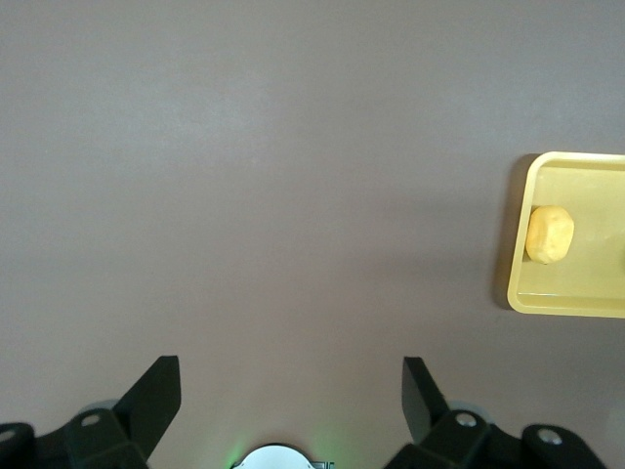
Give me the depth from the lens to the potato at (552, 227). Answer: about 578mm
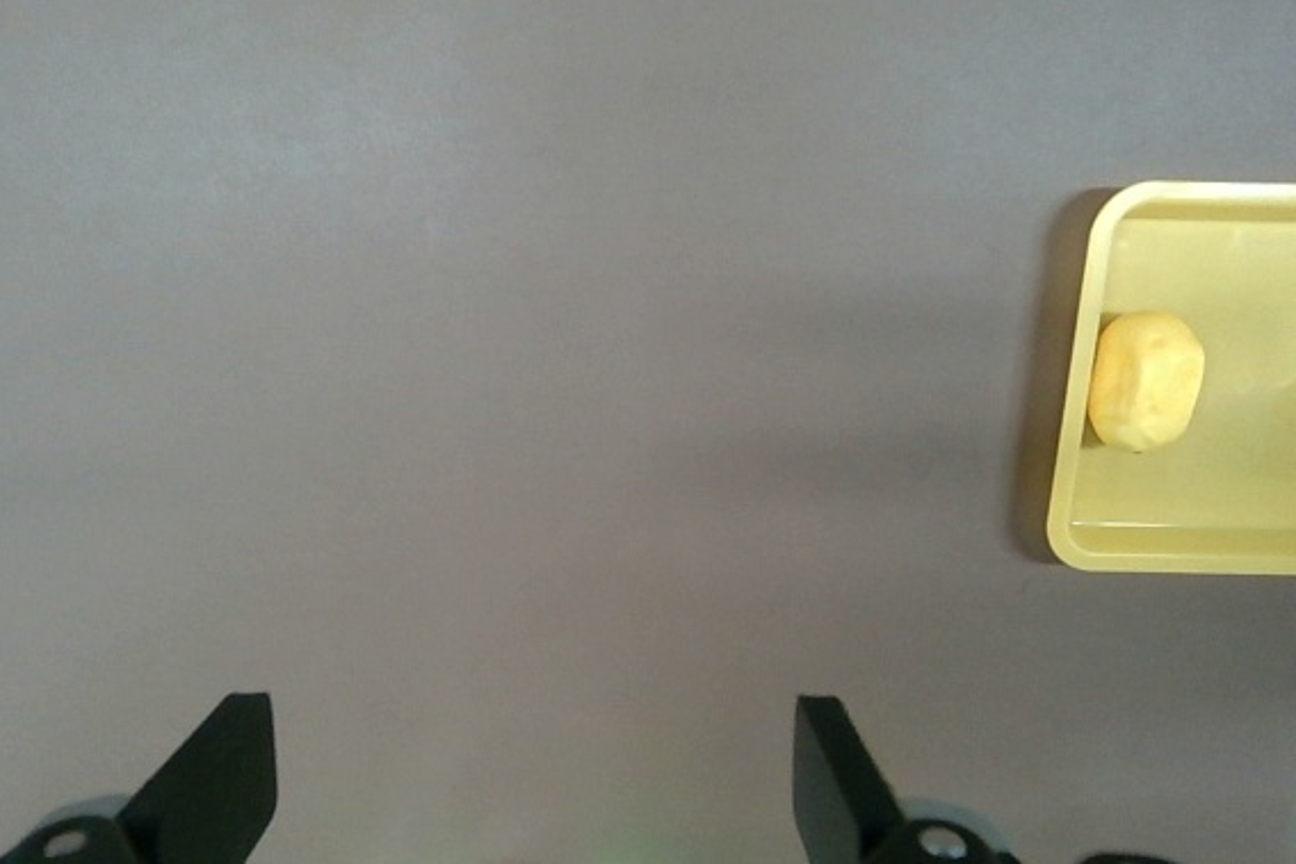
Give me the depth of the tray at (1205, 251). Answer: about 584mm
